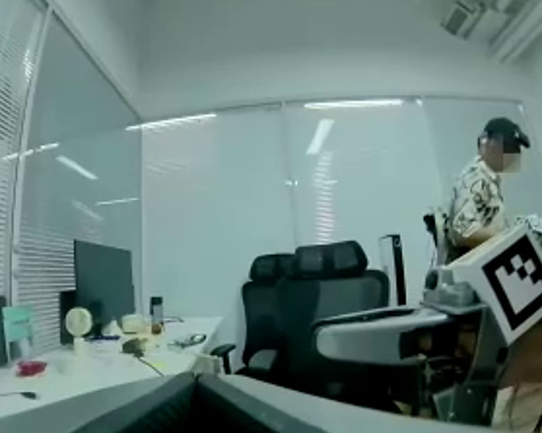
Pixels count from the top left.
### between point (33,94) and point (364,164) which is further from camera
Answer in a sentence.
My answer is point (364,164).

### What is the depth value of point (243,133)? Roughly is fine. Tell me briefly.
Roughly 2.4 metres from the viewpoint.

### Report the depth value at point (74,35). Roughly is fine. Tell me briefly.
1.3 metres, roughly.

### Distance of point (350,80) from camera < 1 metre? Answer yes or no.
No.

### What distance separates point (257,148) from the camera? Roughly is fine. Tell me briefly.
Around 2.3 metres.

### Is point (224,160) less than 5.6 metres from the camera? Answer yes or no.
Yes.

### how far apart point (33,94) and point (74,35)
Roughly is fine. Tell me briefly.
Somewhere around 0.6 metres.

